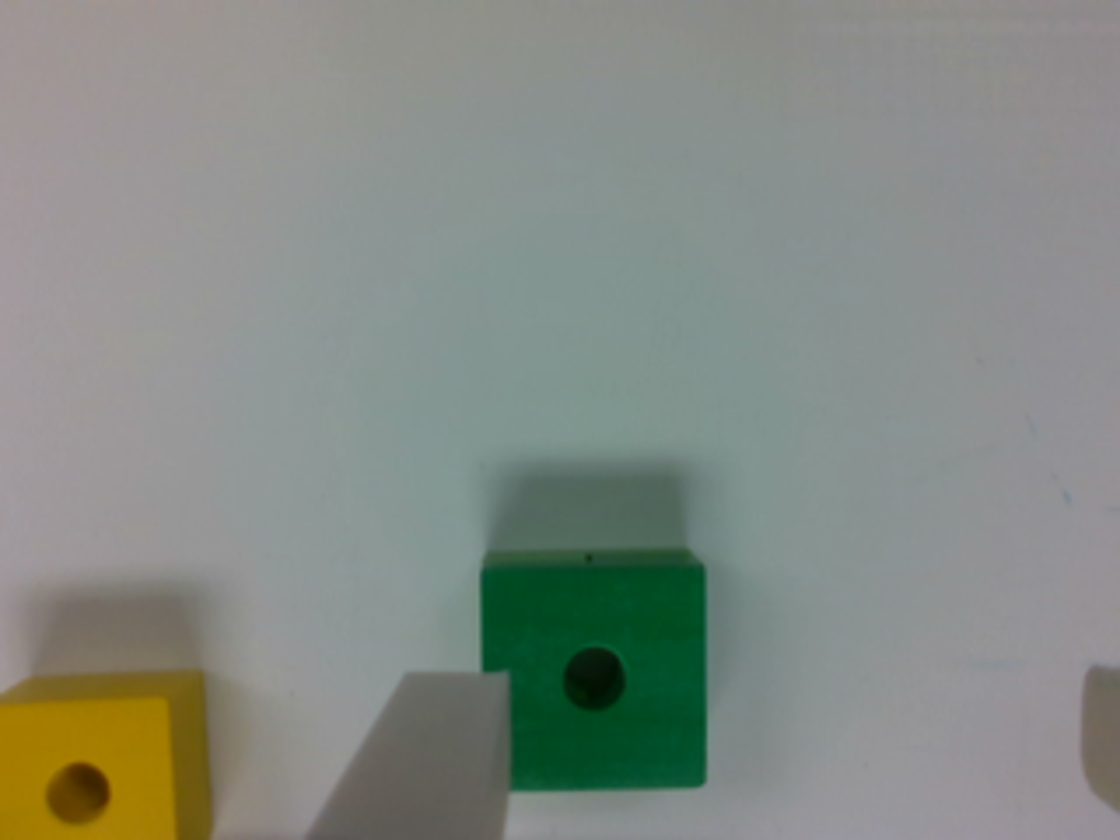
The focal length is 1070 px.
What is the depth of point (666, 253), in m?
0.293
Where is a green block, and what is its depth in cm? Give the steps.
Pixel: (596, 673)
Edge pixels: (595, 554), (595, 789)
Size in pixels = 789 - 554 = 235 px
Physical size ≈ 5.8 cm
Depth = focal length × physical size / size in pixels = 1070 × 5.8 / 235 = 26.4 cm
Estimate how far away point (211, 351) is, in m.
0.290
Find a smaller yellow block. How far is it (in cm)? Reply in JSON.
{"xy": [99, 764], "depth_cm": 27.2}
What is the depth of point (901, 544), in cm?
29.9
